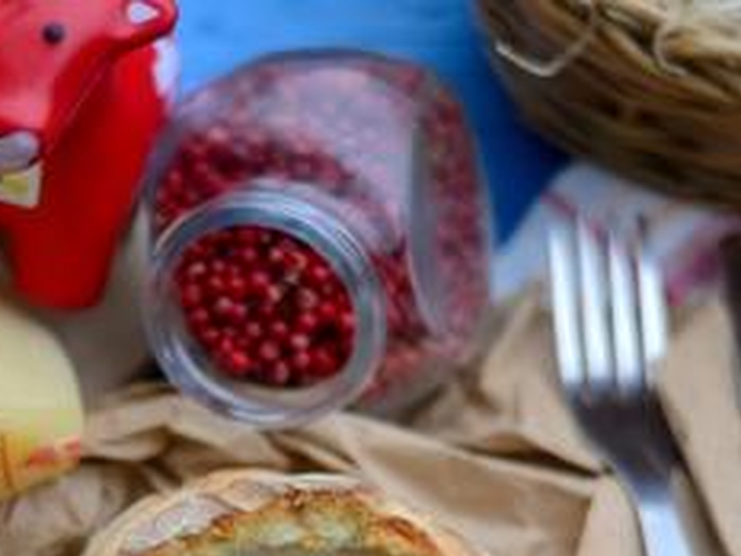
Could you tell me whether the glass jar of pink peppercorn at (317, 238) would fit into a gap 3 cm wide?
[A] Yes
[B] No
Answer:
[B] No
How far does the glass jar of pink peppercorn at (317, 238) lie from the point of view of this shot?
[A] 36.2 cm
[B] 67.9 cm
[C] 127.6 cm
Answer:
[B] 67.9 cm
